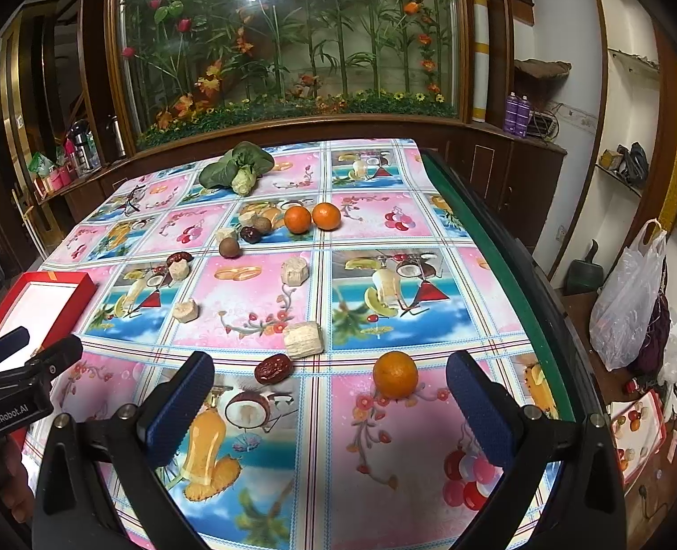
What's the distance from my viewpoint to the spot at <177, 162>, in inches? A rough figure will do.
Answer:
44in from the camera.
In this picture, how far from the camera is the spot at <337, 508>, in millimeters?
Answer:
It's roughly 110mm from the lens.
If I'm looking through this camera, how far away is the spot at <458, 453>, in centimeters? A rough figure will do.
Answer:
About 13cm from the camera.
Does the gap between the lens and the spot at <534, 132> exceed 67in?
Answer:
no
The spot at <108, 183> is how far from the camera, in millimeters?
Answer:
The spot at <108, 183> sits about 1018mm away.
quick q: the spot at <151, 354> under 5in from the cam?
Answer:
no
